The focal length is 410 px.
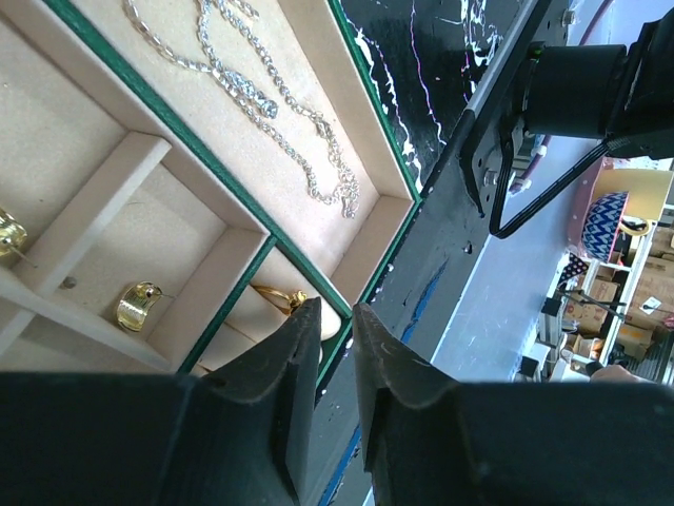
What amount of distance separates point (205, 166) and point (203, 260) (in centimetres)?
3.6

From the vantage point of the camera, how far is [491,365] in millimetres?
498

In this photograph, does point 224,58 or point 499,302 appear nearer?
point 224,58

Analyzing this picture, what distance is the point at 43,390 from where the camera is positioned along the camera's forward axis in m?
0.032

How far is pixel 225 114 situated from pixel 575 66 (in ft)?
0.851

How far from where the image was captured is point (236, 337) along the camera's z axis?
0.136m

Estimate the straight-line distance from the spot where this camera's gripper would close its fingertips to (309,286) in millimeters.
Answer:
15

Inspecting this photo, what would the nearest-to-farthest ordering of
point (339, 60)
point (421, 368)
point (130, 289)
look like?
point (421, 368) < point (130, 289) < point (339, 60)

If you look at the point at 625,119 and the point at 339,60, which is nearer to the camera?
the point at 339,60

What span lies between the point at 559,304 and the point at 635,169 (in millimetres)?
249

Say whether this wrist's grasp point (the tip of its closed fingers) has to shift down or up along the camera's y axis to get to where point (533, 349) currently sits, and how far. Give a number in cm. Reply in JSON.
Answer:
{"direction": "down", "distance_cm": 14.0}

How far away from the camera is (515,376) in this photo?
0.647 m

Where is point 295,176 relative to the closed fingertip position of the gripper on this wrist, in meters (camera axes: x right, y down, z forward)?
(-0.015, -0.050, 0.008)

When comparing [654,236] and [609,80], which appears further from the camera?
[654,236]

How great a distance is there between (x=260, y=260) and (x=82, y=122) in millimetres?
58

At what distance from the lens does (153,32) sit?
0.104 m

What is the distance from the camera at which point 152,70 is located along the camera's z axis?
106 millimetres

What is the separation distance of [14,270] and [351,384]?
0.183 m

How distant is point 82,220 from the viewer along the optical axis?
92mm

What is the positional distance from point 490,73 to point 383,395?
279 mm

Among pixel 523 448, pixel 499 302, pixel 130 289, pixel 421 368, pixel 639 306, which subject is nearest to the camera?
pixel 523 448

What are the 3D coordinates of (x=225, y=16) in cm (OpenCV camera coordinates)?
(-3.2, -6.9, 11.7)

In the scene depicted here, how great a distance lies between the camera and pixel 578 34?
404 millimetres

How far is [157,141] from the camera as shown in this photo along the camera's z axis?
0.316ft

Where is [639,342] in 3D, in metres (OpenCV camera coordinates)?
(2.302, 0.651, 3.102)

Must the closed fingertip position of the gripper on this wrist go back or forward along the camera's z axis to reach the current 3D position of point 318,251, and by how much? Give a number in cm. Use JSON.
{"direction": "forward", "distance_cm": 3.0}

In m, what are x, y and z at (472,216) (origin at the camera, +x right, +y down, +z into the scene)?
(0.102, -0.031, 0.313)
